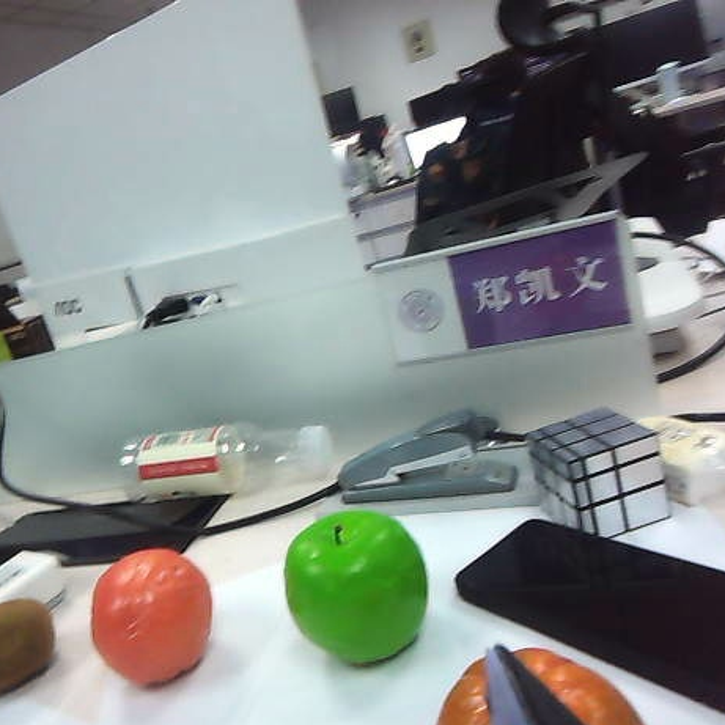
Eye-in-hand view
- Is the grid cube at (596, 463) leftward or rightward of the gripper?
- For the grid cube at (596, 463), it's right.
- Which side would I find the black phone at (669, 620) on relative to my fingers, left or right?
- right
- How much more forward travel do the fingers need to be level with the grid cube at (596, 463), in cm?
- The grid cube at (596, 463): 27.7 cm.
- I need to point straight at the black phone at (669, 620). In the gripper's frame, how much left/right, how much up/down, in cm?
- You'd move 19.5 cm right and 19.8 cm down.
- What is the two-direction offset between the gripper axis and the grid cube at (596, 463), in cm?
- The gripper should go 19.6 cm right and 18.5 cm down.
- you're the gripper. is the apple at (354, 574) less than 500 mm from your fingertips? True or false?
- true
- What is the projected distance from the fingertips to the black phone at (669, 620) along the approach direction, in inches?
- The black phone at (669, 620): 6.8 in.
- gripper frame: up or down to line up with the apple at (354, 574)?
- For pointing at the apple at (354, 574), the required vertical shift in gripper coordinates is down.
